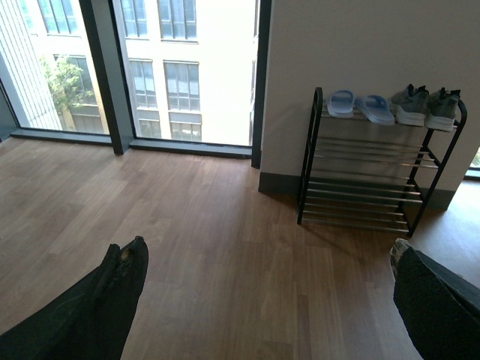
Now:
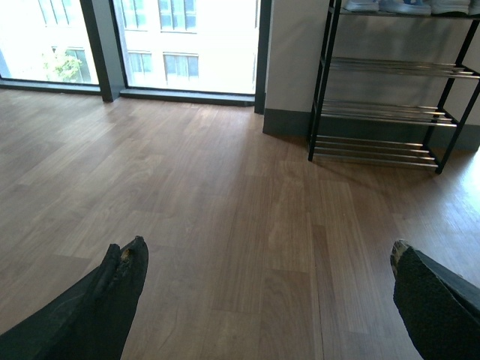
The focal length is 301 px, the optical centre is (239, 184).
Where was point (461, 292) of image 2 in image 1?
on the gripper
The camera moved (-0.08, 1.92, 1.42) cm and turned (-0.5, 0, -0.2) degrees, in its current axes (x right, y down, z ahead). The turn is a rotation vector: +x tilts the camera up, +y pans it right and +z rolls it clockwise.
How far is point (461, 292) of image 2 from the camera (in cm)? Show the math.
Same point in image 1: it moves with the camera, so can't triangulate
Estimated depth ~ 7.2 cm
